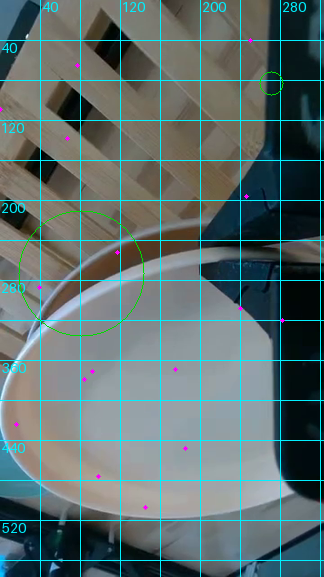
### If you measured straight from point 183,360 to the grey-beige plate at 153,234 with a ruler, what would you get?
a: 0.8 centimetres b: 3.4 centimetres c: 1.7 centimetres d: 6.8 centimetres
d

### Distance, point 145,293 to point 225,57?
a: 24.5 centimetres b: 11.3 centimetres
a

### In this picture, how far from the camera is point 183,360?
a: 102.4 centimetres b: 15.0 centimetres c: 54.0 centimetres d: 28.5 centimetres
b

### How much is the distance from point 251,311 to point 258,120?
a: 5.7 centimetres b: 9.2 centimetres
b

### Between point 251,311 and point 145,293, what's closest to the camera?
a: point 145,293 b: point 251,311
b

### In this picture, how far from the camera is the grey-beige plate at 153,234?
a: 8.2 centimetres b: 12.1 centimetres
b

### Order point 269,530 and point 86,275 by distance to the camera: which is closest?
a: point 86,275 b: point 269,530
a

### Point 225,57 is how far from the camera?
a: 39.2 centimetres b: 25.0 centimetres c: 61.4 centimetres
b

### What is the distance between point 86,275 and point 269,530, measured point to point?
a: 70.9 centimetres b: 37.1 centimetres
a

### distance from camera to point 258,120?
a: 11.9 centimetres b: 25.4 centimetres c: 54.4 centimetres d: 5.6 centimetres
a

